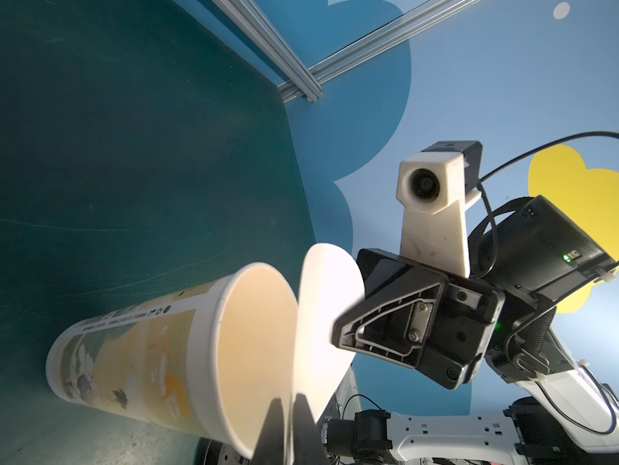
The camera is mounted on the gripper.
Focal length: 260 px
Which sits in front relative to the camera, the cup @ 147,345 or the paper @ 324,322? cup
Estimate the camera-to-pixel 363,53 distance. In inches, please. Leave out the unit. 23.6
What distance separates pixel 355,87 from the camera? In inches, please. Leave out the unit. 25.0
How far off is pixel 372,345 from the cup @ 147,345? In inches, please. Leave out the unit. 5.0
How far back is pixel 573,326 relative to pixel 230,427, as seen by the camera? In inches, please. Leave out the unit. 19.4
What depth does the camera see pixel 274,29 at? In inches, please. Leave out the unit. 17.8
